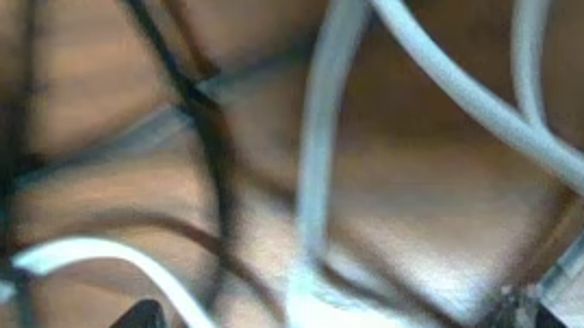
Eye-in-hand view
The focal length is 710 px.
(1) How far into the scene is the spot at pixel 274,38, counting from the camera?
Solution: 14.9 cm
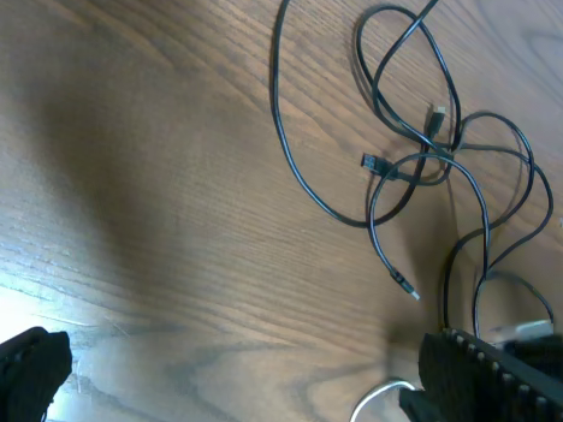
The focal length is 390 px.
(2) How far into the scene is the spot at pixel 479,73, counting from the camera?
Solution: 46.8 cm
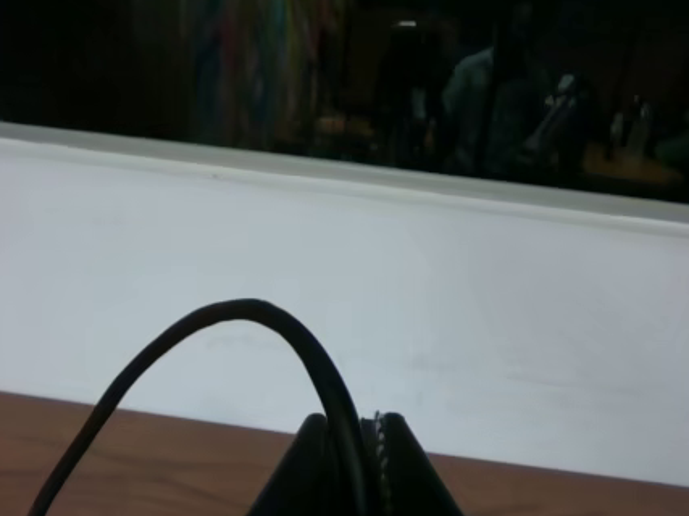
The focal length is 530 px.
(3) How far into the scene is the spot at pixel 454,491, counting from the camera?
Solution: 66.0 cm
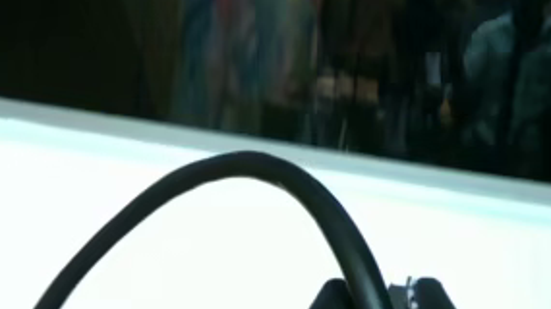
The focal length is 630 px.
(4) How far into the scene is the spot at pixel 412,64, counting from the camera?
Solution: 64.8 cm
